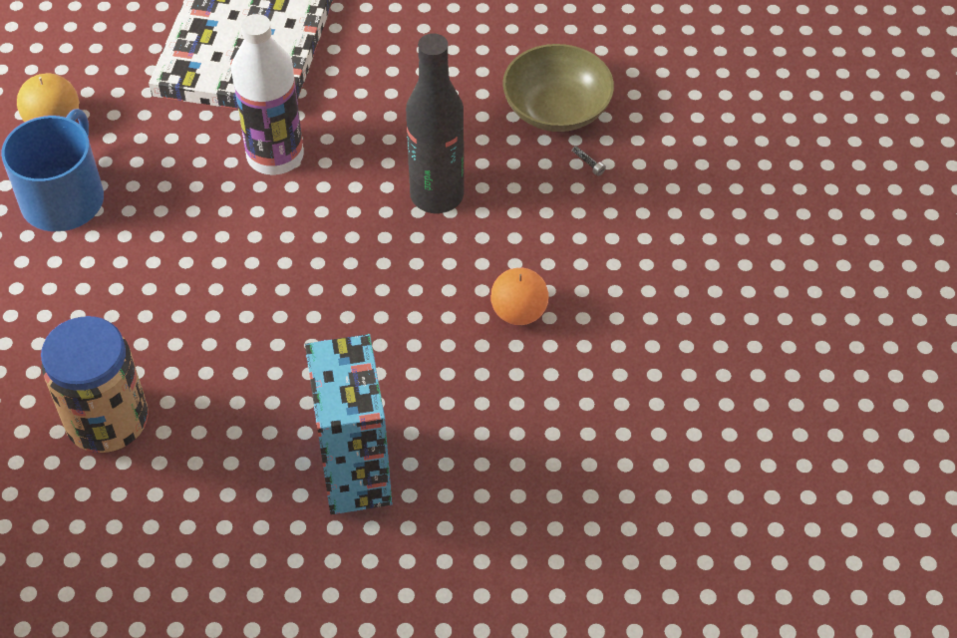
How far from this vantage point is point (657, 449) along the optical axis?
5.238ft

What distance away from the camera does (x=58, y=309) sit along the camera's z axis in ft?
5.548

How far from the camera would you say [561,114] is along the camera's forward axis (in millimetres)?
1847

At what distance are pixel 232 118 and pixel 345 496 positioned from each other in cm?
53.4

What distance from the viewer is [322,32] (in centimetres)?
192.6

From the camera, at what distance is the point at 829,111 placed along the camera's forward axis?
1856 mm

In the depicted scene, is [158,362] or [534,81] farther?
[534,81]

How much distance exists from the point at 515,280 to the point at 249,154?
1.164 feet

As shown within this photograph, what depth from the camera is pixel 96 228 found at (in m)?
1.753

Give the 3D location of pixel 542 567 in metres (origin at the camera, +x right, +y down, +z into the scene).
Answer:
(0.061, 0.236, 1.521)

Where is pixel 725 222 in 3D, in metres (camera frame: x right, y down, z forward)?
(0.271, -0.105, 1.761)

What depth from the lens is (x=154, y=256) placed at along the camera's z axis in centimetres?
173.1

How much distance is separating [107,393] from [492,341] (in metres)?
0.400

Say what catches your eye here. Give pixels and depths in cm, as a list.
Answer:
- mug (51, 158): 178.2 cm

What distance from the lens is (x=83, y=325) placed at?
59.99 inches

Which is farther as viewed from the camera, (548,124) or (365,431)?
(548,124)

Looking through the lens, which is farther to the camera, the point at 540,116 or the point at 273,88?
the point at 540,116

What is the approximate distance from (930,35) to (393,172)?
67.4 cm
